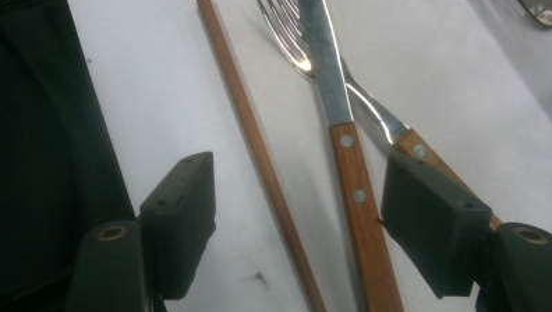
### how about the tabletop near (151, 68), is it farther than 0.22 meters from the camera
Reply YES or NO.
NO

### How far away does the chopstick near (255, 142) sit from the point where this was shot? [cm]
15.7 centimeters

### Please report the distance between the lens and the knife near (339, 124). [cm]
15.0 centimeters

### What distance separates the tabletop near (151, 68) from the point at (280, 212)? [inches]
4.1 inches

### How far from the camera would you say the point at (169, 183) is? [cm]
8.0 centimeters

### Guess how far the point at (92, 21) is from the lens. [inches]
6.7 inches

